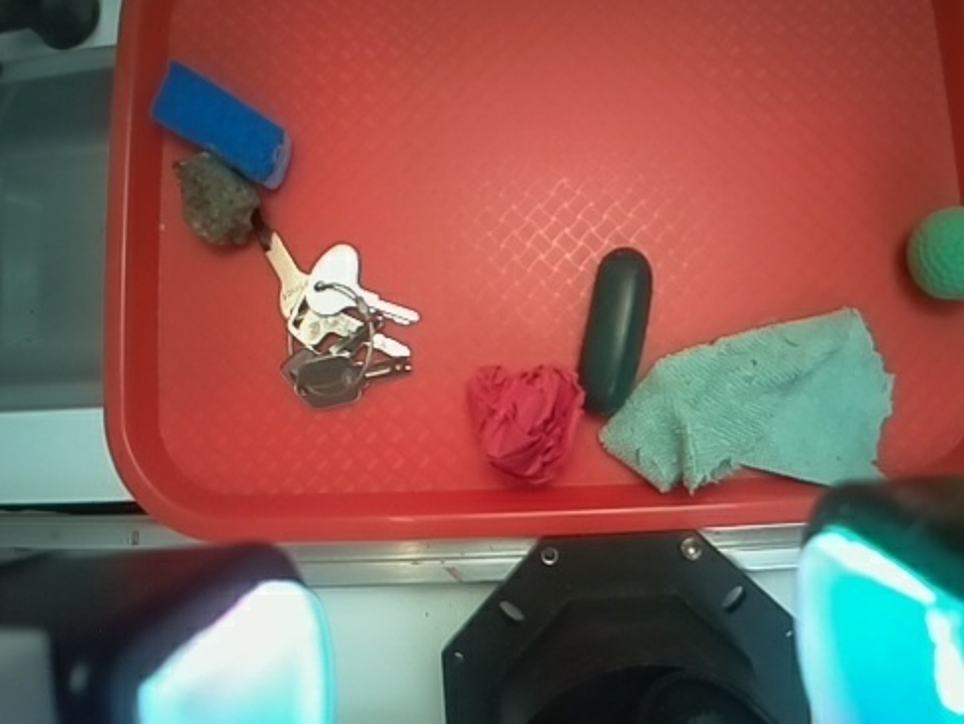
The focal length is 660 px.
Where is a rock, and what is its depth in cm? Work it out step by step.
Position in the image: (219, 197)
Opposite edges: (210, 154), (229, 246)
Span in the image = sqrt((229 - 210)^2 + (246 - 154)^2) = 94 px
Physical span ≈ 3.9 cm
Depth = focal length * physical span / span in the image = 660 * 3.9 / 94 = 27.4 cm
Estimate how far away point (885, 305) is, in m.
0.295
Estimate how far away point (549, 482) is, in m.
0.282
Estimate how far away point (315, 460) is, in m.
0.284
